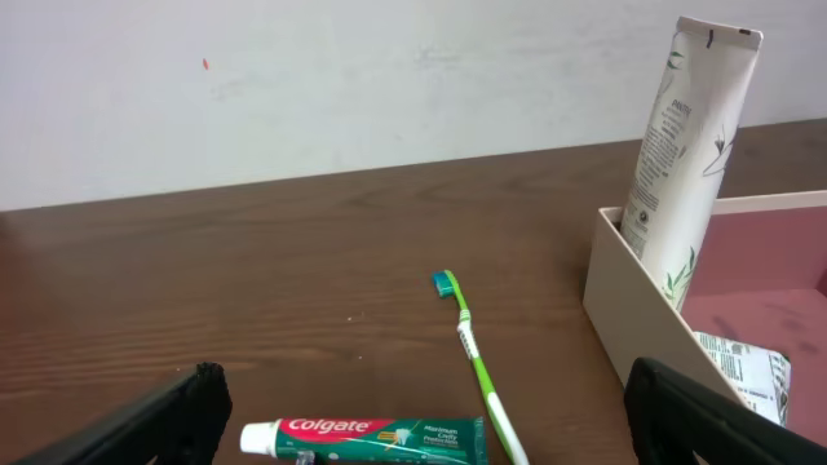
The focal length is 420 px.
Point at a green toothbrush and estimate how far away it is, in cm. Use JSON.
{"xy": [446, 283], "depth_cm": 37.5}
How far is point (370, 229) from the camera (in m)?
0.479
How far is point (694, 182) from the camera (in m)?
0.221
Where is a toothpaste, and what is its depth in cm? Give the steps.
Location: (408, 441)
Opposite edges: (240, 441), (483, 441)
Size in pixels = 483 - 240 = 243 px
Physical size ~ 14.8 cm
Distance from the camera = focal length * physical size / size in pixels = 420 * 14.8 / 243 = 25.6 cm
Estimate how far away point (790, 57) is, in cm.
59.4
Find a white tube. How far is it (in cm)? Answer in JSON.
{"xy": [711, 63], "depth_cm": 20.8}
